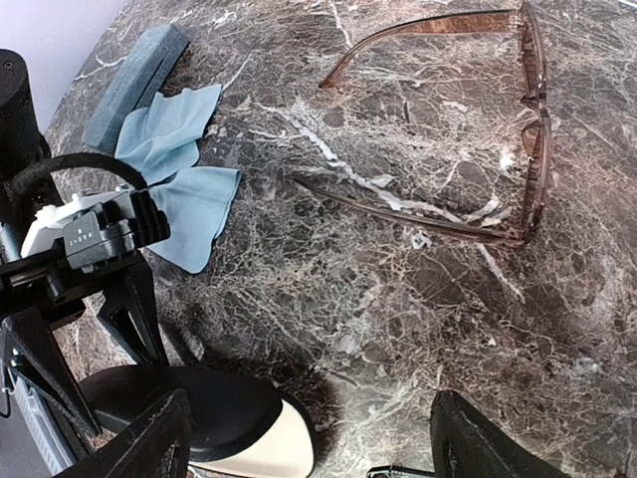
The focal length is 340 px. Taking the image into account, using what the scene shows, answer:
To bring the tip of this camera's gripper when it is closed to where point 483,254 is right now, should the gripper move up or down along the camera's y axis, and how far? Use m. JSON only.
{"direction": "up", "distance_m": 0.044}

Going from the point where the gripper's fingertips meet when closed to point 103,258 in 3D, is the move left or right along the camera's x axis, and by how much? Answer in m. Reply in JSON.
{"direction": "left", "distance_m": 0.084}

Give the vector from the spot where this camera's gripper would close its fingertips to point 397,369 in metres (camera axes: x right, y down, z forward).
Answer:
(0.046, 0.016, 0.073)

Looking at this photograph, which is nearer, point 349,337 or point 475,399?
point 475,399

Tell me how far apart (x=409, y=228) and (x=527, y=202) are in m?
0.068

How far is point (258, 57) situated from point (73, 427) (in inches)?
16.75

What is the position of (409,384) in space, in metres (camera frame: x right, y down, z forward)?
(0.052, 0.076, 0.162)

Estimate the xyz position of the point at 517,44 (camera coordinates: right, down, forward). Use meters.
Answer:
(0.142, -0.133, 0.177)

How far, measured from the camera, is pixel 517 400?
137 millimetres

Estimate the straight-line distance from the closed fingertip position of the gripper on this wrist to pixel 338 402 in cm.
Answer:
9.1

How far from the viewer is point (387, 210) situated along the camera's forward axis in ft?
0.624

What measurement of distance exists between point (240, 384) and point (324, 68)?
22.1 centimetres

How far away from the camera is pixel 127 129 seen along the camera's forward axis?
0.299m

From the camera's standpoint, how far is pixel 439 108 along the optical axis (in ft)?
0.628

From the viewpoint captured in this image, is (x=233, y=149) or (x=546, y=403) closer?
(x=546, y=403)

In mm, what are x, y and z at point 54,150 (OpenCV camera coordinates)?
(-419, -146, 440)

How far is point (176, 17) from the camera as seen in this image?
0.371 meters

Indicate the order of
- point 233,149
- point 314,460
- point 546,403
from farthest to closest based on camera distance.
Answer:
point 233,149 > point 314,460 > point 546,403

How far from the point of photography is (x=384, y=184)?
195mm

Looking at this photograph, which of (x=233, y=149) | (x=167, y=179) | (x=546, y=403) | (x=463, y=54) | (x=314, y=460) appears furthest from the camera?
(x=167, y=179)

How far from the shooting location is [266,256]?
217mm

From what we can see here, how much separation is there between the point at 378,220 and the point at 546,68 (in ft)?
0.508

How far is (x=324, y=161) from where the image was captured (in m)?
0.215

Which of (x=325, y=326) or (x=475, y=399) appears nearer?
(x=475, y=399)

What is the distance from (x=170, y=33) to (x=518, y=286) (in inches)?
15.30

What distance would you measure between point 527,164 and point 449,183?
4.8cm

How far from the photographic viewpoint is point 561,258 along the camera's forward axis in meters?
0.143
